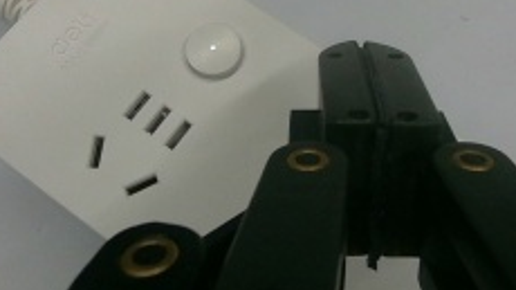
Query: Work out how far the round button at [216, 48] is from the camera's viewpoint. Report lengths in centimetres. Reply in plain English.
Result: Seen from the camera, the round button at [216, 48] lies at a depth of 12.3 centimetres.
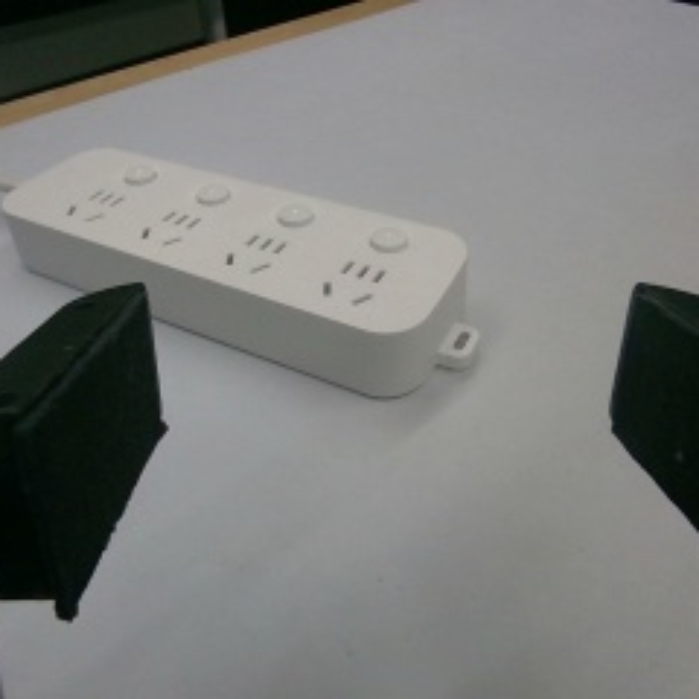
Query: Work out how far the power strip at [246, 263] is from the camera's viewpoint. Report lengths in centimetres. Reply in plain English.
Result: Seen from the camera, the power strip at [246, 263] lies at a depth of 23.9 centimetres.
